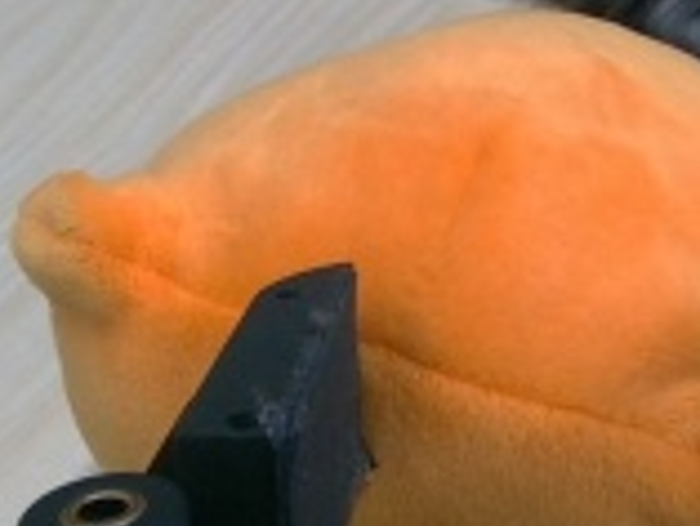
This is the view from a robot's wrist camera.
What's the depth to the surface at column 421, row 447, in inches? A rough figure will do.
4in
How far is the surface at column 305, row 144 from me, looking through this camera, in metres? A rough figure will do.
0.11m
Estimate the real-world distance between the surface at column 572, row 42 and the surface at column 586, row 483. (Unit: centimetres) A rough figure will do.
5cm
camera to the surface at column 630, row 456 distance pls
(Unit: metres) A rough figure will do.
0.09m
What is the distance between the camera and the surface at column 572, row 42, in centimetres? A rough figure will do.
11cm
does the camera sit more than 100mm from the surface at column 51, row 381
yes
